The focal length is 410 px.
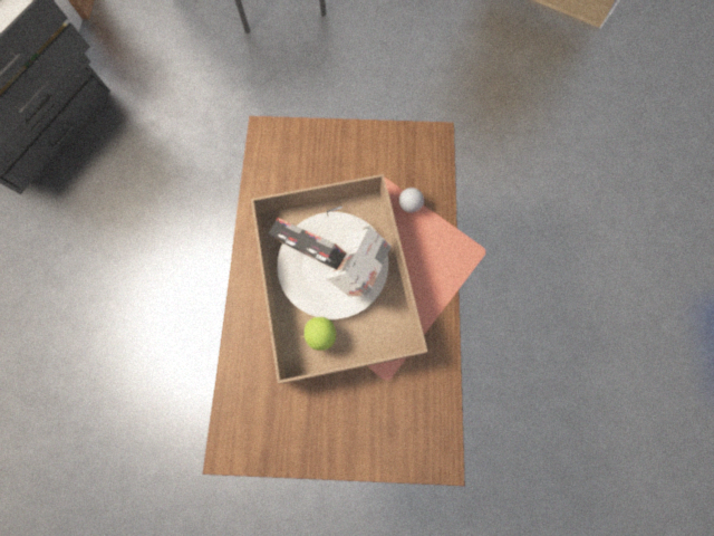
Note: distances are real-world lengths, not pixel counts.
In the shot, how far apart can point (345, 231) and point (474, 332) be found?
0.857 m

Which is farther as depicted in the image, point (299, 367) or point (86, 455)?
point (86, 455)

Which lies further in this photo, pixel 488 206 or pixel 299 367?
pixel 488 206

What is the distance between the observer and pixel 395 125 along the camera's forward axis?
103.7cm

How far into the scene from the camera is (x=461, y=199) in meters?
1.726

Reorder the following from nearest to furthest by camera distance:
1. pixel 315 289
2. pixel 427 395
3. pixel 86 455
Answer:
1. pixel 427 395
2. pixel 315 289
3. pixel 86 455

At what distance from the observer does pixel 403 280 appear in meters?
0.905

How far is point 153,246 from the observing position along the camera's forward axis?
1.673 meters

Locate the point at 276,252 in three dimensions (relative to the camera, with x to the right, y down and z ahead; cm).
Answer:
(-18.7, -3.5, 94.1)

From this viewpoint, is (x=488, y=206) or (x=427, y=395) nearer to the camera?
(x=427, y=395)

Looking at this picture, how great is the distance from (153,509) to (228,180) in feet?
4.167

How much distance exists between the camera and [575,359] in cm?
154.3

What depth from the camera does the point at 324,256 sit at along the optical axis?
0.794 m

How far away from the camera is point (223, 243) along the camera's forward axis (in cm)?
167.5

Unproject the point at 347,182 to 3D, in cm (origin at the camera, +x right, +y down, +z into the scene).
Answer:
(-2.1, -19.1, 91.0)

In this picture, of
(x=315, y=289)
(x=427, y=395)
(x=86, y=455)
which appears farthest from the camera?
(x=86, y=455)

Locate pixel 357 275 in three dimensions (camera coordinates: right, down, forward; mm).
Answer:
(1, 14, 807)

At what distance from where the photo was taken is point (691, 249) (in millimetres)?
1661

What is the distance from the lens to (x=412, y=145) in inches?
40.19

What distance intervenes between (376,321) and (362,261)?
0.154 metres

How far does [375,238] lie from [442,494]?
3.456 feet

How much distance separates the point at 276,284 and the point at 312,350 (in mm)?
171

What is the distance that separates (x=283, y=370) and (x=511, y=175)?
1.359 meters
